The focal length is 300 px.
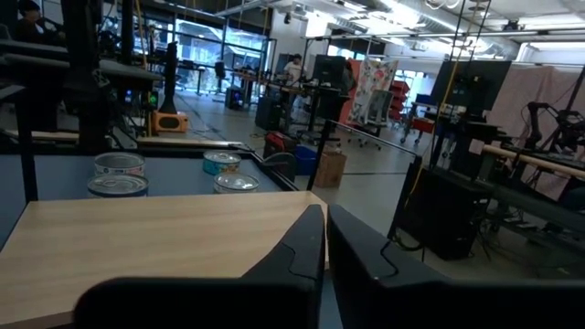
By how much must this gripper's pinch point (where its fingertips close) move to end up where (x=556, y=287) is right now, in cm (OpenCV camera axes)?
(2.1, -0.4, -7.4)

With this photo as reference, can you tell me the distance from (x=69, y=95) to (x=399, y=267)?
71.6cm

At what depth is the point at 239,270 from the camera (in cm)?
30.3

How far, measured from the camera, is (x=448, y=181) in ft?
6.931

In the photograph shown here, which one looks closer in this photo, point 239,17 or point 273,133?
point 273,133

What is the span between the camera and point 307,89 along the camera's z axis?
4.340m

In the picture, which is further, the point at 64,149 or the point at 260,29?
the point at 260,29

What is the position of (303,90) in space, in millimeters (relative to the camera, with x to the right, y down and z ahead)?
(140, -1154, 4493)

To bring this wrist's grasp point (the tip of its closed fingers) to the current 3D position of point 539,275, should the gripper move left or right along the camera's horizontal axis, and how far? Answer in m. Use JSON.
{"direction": "right", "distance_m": 1.701}

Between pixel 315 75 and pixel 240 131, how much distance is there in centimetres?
149.1

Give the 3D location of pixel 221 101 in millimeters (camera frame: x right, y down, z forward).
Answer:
(-1231, -1093, 5026)

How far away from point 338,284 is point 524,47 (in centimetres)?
616.5

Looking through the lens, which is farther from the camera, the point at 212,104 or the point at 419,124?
the point at 212,104

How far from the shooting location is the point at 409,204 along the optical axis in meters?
2.343

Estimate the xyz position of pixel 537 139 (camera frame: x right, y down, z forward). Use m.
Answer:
(1.886, -0.212, 2.294)

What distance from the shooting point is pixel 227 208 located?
1.398ft

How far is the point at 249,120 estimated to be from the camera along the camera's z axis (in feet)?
15.399

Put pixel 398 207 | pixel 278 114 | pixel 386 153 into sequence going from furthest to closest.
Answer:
pixel 386 153 → pixel 278 114 → pixel 398 207

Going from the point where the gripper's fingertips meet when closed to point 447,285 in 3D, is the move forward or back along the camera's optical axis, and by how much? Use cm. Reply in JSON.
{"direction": "back", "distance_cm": 7.3}

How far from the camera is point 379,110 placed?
14.658 feet

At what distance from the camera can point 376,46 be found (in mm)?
4985

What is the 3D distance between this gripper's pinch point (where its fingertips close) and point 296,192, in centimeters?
42.4

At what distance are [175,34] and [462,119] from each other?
4.022 metres

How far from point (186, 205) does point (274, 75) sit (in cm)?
457.8

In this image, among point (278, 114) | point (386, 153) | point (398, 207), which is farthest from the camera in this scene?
point (386, 153)

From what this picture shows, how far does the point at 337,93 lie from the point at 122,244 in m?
4.168

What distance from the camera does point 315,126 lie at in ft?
15.722
